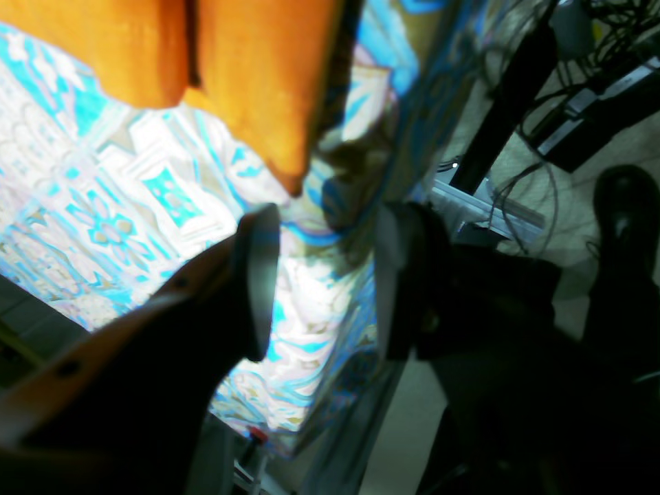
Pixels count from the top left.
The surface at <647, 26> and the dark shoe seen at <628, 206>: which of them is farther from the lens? dark shoe seen at <628, 206>
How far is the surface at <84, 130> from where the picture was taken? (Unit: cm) 18.4
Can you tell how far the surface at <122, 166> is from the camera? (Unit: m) 0.188
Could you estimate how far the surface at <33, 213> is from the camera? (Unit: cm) 28.8
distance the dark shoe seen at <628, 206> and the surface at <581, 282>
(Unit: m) 0.245
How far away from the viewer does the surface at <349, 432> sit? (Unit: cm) 48.6
